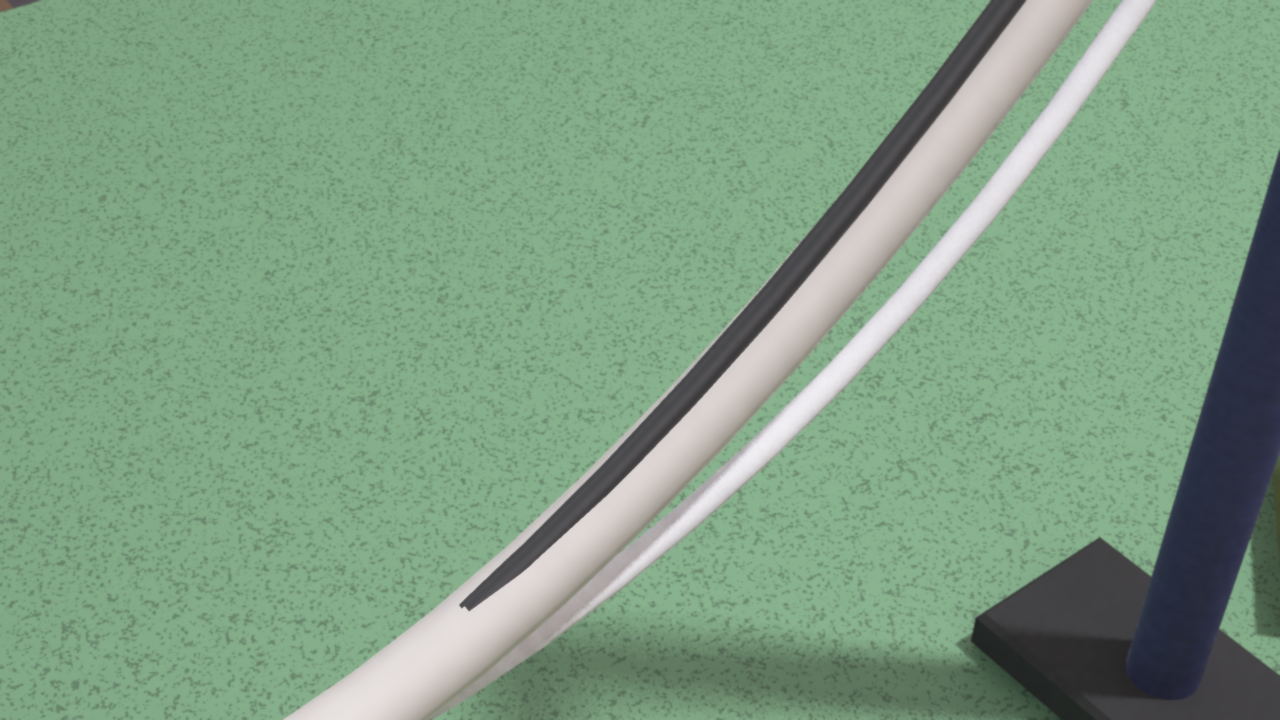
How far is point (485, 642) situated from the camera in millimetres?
296

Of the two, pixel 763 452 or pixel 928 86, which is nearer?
pixel 928 86

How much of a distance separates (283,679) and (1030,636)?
221mm

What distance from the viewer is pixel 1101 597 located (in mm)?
550

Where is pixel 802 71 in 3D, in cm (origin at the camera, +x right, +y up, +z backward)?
(7.1, 12.7, -79.9)

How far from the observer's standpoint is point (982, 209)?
0.33 meters

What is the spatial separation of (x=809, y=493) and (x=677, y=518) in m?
0.28

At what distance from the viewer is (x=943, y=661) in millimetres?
549

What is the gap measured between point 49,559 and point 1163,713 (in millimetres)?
342

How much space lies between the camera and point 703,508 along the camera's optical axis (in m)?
0.32

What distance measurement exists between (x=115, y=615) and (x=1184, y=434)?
359mm

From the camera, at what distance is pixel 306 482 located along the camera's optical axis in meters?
0.60

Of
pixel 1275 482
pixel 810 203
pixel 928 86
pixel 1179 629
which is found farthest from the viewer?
pixel 810 203

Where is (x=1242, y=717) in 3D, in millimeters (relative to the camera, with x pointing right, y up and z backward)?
(171, -101, -517)

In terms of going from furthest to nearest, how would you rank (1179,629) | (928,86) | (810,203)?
1. (810,203)
2. (1179,629)
3. (928,86)

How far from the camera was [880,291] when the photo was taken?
2.243ft

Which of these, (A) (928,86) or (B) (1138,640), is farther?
(B) (1138,640)

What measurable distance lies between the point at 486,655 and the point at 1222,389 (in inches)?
9.16

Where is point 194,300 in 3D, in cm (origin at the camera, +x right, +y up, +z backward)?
(-16.4, 2.2, -67.2)

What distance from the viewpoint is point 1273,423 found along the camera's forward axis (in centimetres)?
45.0

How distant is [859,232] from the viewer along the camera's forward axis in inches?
11.95

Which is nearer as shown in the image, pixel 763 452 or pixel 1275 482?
pixel 763 452
